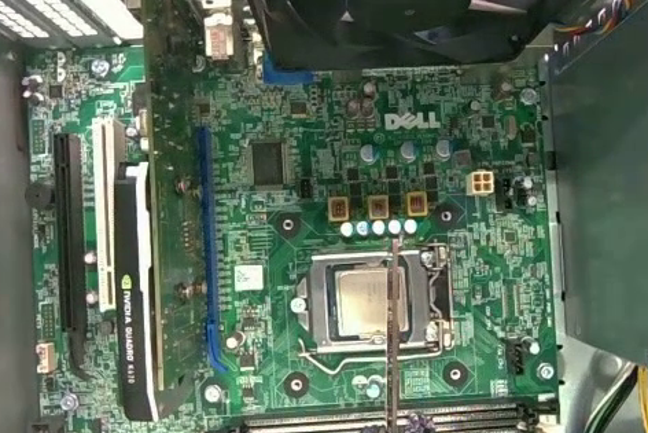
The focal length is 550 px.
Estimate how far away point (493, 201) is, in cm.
26.1
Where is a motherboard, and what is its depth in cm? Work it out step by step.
Pixel: (221, 206)
Endpoints: (35, 259), (549, 259)
Size in the image = 549 - 35 = 514 px
True size ≈ 24.3 cm
Distance from the camera = focal length · true size / size in the image = 550 · 24.3 / 514 = 26.0 cm
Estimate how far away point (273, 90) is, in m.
0.26
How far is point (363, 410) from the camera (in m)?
0.26
